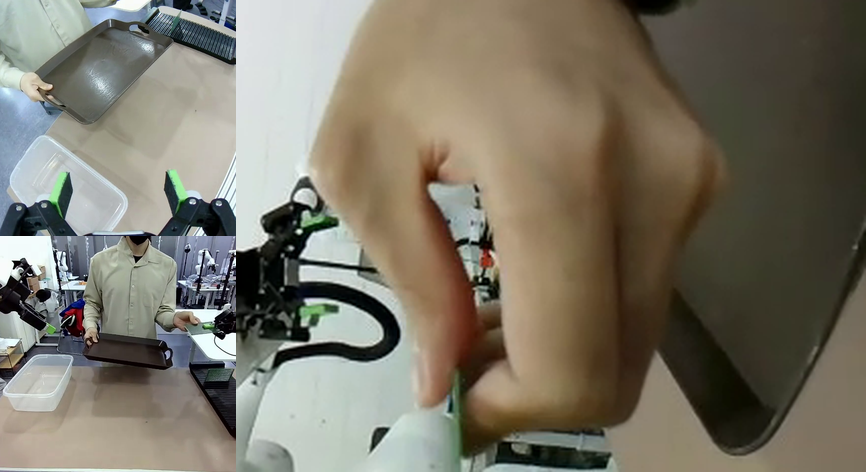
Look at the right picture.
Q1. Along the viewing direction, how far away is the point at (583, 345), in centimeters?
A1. 16.8

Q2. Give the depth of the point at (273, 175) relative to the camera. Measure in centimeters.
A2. 325.0

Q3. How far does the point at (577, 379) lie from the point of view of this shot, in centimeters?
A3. 17.0

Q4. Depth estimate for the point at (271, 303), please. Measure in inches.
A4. 28.6

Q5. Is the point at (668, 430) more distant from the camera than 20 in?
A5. yes

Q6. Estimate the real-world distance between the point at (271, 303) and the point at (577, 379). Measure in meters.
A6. 0.633

